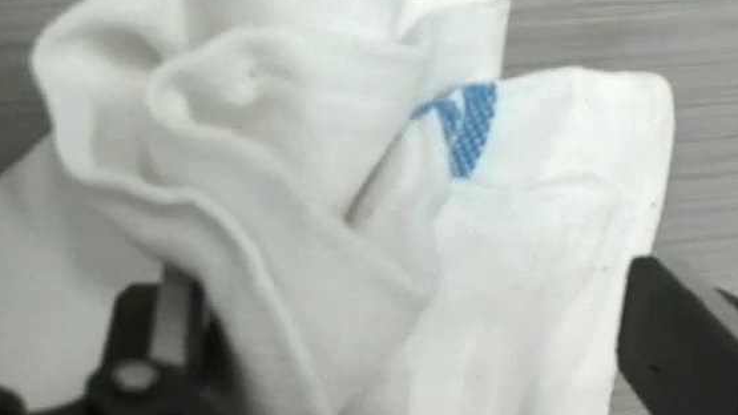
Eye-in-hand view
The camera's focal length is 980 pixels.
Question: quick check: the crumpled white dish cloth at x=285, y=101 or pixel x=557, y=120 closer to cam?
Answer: The crumpled white dish cloth at x=285, y=101.

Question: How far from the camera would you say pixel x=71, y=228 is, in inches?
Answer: 7.1 in.

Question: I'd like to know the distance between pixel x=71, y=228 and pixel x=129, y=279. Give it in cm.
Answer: 1.5 cm.

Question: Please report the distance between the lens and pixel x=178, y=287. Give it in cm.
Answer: 14.4 cm.

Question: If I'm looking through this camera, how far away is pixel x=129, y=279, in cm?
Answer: 18.0 cm.

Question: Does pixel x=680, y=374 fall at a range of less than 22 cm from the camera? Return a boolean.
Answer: True

